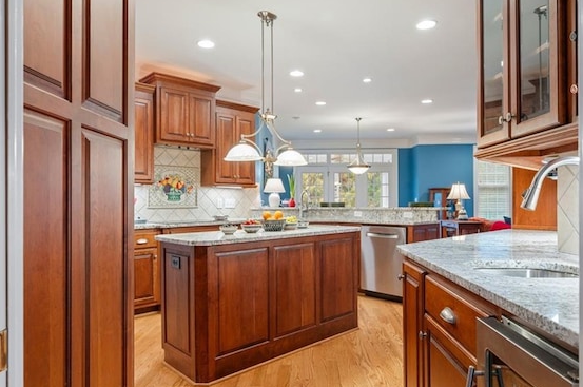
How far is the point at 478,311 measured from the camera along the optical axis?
3.91 ft

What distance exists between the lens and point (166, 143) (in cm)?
443

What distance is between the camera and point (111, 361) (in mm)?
1190

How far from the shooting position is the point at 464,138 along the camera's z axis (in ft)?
30.6

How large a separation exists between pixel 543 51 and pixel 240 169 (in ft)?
13.7

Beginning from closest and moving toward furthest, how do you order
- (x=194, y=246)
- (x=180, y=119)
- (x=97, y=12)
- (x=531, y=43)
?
1. (x=97, y=12)
2. (x=531, y=43)
3. (x=194, y=246)
4. (x=180, y=119)

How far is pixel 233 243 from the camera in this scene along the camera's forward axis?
2620 mm

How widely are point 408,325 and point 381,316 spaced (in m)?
2.09

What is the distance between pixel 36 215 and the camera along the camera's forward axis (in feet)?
2.76

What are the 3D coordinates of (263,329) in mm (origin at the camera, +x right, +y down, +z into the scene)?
(-206, 978, 2796)

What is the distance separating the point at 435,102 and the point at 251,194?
3.26 metres

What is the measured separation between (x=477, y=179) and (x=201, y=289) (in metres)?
8.51

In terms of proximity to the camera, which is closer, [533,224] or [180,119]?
[533,224]

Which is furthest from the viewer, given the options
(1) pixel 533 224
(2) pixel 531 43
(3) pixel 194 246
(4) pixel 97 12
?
(1) pixel 533 224

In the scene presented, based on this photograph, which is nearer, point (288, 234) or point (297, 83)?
point (288, 234)

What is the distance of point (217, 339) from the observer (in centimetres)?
253

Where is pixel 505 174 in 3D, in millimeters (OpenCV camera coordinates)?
(4910, -436, 9058)

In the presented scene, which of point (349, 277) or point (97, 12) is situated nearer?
point (97, 12)

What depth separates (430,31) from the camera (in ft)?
11.5

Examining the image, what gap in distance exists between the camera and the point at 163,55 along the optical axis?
13.2 feet

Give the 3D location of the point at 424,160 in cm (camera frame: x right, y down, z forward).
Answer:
(317, -78, 940)

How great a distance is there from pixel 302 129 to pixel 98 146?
746cm

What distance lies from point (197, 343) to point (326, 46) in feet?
9.49
